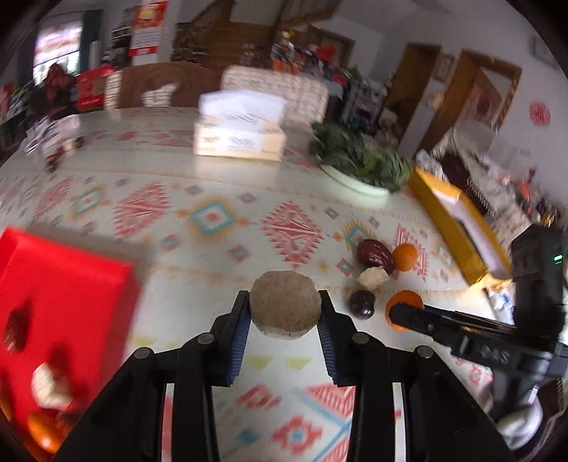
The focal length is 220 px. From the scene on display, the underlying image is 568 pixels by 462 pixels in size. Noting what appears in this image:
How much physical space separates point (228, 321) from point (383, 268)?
0.17m

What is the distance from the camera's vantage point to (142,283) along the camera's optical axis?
0.526ft

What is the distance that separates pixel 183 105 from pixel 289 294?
82.5 centimetres

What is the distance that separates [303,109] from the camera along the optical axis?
2.427ft

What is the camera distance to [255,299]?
0.11 meters

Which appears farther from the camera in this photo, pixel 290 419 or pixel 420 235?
pixel 420 235

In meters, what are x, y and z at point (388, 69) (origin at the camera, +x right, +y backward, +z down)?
(1.925, -2.740, -3.112)

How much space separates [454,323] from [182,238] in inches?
9.63

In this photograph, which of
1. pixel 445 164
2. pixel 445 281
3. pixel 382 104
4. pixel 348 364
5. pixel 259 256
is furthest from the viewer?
pixel 382 104

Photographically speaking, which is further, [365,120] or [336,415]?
[365,120]

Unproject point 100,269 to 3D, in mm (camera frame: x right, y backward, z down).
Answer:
(-152, -133, 25)

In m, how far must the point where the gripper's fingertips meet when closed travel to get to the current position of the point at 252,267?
0.08

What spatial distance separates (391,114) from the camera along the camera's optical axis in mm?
2874

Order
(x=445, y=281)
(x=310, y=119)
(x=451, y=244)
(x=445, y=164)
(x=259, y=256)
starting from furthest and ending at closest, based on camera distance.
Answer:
1. (x=445, y=164)
2. (x=310, y=119)
3. (x=451, y=244)
4. (x=445, y=281)
5. (x=259, y=256)

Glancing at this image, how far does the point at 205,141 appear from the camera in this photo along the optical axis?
290 millimetres

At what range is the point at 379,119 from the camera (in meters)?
3.01

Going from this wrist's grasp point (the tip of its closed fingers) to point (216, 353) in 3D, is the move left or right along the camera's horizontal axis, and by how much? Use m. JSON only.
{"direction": "left", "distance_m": 0.026}

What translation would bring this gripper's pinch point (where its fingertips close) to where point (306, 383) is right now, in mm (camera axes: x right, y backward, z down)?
(18, -10, 75)

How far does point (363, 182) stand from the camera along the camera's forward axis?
13.51 inches

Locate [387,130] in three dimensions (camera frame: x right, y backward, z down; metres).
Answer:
(1.620, -2.831, -1.701)

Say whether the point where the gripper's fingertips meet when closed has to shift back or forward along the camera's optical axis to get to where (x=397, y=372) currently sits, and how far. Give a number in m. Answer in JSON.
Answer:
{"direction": "back", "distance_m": 0.068}

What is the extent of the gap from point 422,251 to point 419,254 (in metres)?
0.01

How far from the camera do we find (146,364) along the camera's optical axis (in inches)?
2.29

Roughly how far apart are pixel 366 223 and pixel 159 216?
271 mm

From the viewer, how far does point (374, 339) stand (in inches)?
2.97

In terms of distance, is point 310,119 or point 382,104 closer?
point 310,119

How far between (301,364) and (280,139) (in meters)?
0.30
